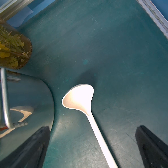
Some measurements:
To reach the cream ladle near (80, 98), the hand has to go left.
Along the tool axis, the cream ladle near (80, 98) sits beyond the tool tip by 15.6 centimeters.
